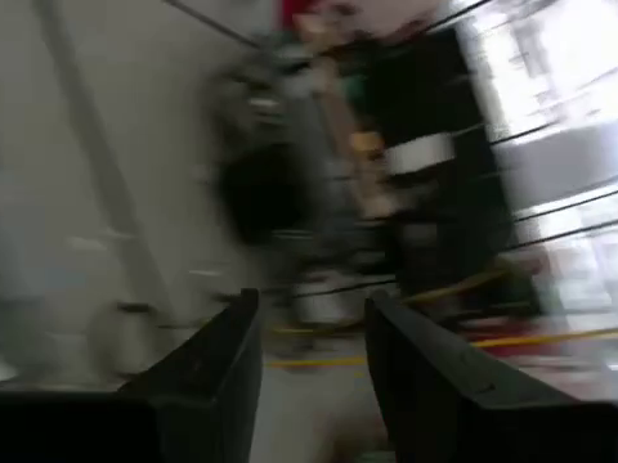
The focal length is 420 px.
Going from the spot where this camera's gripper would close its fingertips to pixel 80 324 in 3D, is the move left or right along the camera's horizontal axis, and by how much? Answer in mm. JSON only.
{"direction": "left", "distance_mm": 796}

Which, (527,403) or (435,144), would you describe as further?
(435,144)

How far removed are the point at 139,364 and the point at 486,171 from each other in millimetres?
2183

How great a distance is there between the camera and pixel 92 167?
164.7 centimetres

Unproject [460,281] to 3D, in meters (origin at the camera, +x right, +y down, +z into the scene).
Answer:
(0.837, 0.277, 2.398)

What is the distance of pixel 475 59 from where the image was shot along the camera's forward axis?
276.3 centimetres

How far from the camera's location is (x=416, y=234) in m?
2.541

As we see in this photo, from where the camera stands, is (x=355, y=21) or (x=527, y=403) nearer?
(x=527, y=403)

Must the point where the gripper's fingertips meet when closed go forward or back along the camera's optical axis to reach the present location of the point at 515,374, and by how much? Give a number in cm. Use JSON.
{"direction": "back", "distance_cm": 4.2}

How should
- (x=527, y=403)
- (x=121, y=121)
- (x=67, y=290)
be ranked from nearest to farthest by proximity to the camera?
(x=527, y=403) < (x=67, y=290) < (x=121, y=121)

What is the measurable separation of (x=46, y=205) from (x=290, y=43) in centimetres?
174.6

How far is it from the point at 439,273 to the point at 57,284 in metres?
1.949

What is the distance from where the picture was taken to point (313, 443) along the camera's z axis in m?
2.512

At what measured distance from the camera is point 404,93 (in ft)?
9.079

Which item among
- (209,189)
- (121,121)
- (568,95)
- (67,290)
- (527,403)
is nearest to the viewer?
(527,403)

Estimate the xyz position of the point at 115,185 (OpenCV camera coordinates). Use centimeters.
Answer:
(-84.0, -19.8, 173.3)

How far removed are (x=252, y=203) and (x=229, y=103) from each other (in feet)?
2.953

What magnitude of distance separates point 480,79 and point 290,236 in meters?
1.604

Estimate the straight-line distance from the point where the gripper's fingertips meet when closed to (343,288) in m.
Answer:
2.826

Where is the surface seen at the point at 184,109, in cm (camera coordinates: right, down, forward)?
(-73.6, -71.7, 239.9)

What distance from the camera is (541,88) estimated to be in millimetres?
2761

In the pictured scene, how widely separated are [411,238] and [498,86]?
119.3 centimetres

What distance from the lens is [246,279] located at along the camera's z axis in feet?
7.934

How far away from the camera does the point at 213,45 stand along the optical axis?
2.988 metres

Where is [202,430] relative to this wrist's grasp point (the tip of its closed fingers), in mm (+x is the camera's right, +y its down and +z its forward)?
(-13, 4, -62)

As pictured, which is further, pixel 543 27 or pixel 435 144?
pixel 543 27

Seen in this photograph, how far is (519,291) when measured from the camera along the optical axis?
7.575ft
